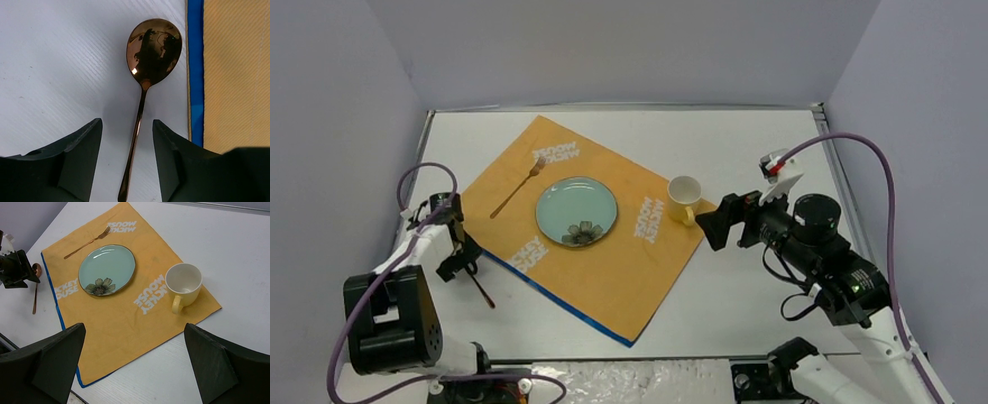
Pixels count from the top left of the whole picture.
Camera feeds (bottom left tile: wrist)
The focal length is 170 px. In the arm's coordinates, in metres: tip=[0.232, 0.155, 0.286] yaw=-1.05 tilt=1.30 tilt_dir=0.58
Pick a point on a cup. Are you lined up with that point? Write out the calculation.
Cup: at (183, 282)
Where the gripper would land if it went straight down: (163, 359)
Error right in the picture ≈ 0.070 m
Error up in the picture ≈ 0.185 m
Picture right, in the arm's axes = (cos(yaw), sin(yaw)) = (cos(-1.05), sin(-1.05)) = (0.498, -0.867)
Picture up, in the arm's axes = (-sin(yaw), cos(yaw)) = (0.867, 0.498)
Move = error right · picture right + error up · picture up = 0.070 · (0.498, -0.867) + 0.185 · (0.867, 0.498) = (0.195, 0.031) m
New position = tip + move = (0.232, 0.155) + (0.195, 0.031) = (0.427, 0.186) m
Length of the move = √(0.195² + 0.031²) = 0.197 m
Lined up (within 0.02 m)? 0.197 ≥ 0.02, so no
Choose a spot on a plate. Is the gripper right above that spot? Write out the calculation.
Plate: at (108, 269)
Where the gripper would land if it went straight down: (163, 359)
Error right in the picture ≈ -0.157 m
Error up in the picture ≈ 0.286 m
Picture right, in the arm's axes = (cos(yaw), sin(yaw)) = (cos(-1.05), sin(-1.05)) = (0.498, -0.867)
Picture up, in the arm's axes = (-sin(yaw), cos(yaw)) = (0.867, 0.498)
Move = error right · picture right + error up · picture up = -0.157 · (0.498, -0.867) + 0.286 · (0.867, 0.498) = (0.170, 0.279) m
New position = tip + move = (0.232, 0.155) + (0.170, 0.279) = (0.402, 0.434) m
Length of the move = √(0.170² + 0.279²) = 0.327 m
Lined up (within 0.02 m)? 0.327 ≥ 0.02, so no
